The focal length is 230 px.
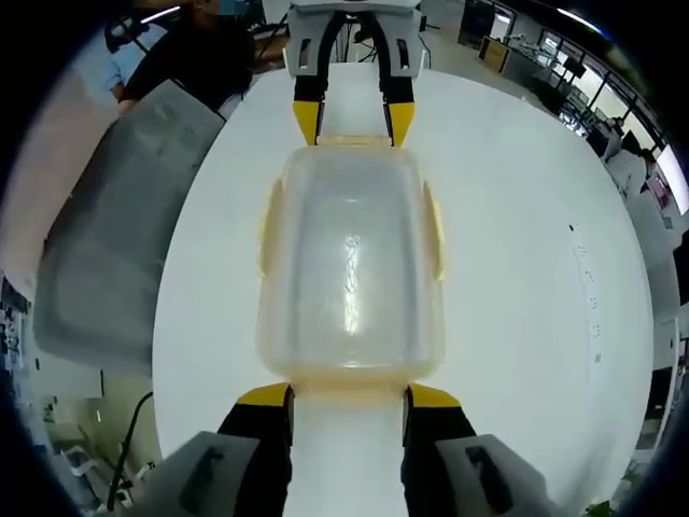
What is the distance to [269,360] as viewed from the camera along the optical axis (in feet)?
0.565

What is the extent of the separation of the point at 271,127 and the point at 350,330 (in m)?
0.321

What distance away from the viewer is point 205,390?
0.172 meters

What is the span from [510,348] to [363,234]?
18.8cm

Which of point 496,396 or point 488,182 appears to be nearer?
point 496,396

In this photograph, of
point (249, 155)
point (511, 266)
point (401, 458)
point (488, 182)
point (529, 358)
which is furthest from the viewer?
point (249, 155)

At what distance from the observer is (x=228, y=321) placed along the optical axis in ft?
0.638

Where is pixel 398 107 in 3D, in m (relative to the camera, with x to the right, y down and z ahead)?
(0.040, -0.132, 0.135)

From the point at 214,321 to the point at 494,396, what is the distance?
286 millimetres

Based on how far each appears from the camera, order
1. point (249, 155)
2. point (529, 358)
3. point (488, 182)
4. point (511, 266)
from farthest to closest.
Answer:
1. point (249, 155)
2. point (488, 182)
3. point (511, 266)
4. point (529, 358)

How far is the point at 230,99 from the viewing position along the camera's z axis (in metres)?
0.583

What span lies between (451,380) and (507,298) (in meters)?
0.105

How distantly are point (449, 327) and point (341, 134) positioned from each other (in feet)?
0.909

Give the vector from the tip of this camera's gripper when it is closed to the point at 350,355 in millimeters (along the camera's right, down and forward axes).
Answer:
(-9, 2, 35)

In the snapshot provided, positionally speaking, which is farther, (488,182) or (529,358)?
(488,182)

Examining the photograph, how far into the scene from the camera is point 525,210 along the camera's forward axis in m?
0.229

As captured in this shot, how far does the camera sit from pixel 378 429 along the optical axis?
6.44 inches

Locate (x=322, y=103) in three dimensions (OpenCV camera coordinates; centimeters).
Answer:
(-2.0, -13.9, 14.1)

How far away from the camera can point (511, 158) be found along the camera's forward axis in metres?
0.262

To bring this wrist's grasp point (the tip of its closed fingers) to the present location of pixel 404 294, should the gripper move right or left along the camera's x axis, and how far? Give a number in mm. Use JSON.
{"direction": "right", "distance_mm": 35}

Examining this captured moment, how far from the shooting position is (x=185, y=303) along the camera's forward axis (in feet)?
0.658

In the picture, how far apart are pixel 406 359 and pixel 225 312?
170 mm

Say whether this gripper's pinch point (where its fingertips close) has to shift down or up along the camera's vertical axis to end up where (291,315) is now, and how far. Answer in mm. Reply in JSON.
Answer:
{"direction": "up", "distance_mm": 27}

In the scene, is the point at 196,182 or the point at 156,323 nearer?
the point at 156,323

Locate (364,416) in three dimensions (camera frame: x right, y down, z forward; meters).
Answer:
(0.015, 0.117, 0.168)

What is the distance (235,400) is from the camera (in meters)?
0.172

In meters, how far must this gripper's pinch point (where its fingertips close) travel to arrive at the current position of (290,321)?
0.074
